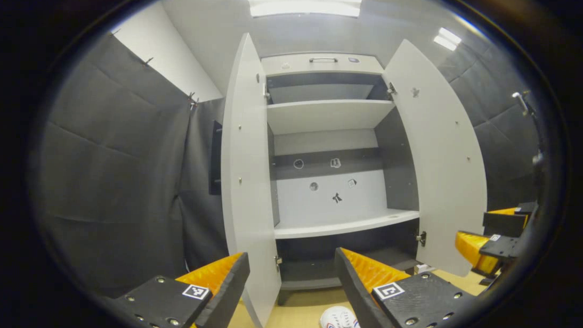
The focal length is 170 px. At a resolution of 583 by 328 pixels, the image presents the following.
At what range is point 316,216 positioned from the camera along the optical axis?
66.6cm

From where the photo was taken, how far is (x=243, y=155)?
11.29 inches

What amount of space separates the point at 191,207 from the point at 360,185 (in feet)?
2.643

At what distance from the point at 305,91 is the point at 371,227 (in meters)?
0.700

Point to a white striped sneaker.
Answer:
(342,327)

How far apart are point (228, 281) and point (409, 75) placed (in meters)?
0.636

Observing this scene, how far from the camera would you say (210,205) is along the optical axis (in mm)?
722

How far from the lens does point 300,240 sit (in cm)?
63.3

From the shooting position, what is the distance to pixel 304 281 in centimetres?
37.7

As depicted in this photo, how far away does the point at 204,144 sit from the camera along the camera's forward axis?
823mm

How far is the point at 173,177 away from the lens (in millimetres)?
743

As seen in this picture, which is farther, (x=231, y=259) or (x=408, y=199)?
(x=408, y=199)

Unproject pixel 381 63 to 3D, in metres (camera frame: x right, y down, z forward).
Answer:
(0.423, -0.548, 0.587)

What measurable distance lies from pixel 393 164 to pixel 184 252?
3.552 ft

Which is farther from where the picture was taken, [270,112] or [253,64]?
[270,112]

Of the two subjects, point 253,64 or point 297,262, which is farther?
point 297,262

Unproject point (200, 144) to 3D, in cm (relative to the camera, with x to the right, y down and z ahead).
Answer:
(-48.9, -12.6, 82.3)

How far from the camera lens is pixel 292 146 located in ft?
2.453
